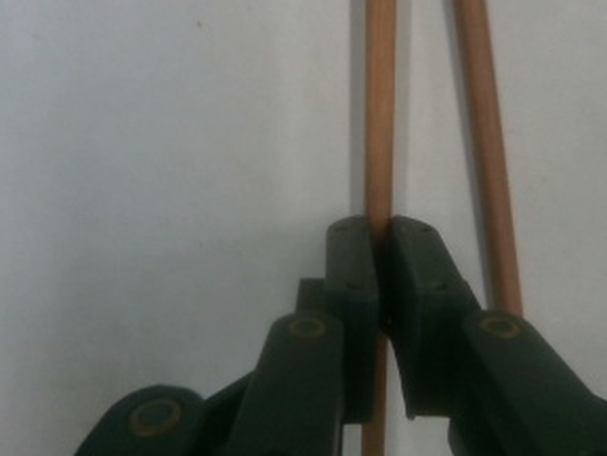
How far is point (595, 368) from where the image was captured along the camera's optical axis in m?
0.12

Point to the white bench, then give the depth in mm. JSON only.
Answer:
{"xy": [103, 129], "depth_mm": 112}

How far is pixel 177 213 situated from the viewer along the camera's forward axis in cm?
11.4

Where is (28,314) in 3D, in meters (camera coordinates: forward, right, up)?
(0.118, -0.067, -0.021)

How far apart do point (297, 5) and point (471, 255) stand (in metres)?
0.07

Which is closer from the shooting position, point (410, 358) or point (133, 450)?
point (133, 450)

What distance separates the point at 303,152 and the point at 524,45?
6.0 centimetres

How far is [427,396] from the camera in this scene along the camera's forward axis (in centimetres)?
7.1

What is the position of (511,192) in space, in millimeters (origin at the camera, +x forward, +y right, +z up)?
(111, 53, 9)

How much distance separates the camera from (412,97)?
110mm

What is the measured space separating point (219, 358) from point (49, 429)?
0.05 meters

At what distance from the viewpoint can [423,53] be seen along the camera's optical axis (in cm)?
10.8

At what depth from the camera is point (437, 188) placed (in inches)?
4.40

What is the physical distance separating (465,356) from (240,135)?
0.240 feet

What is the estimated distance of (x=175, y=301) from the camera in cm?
11.6

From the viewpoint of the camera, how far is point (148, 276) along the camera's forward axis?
11.6 cm

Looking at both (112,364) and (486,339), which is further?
(112,364)

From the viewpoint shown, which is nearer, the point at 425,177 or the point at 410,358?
the point at 410,358
